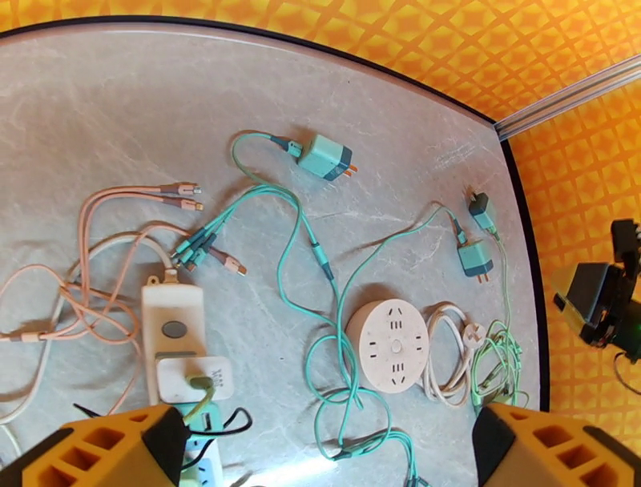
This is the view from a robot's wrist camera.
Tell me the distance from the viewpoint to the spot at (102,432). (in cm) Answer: About 6.6 cm.
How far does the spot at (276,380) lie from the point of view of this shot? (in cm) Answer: About 29.6 cm.
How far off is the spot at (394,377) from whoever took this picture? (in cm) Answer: About 33.0 cm.
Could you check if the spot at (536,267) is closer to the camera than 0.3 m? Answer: No.
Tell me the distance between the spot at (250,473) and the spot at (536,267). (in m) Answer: About 0.689 m.
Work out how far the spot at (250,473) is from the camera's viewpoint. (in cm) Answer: About 26.0 cm.
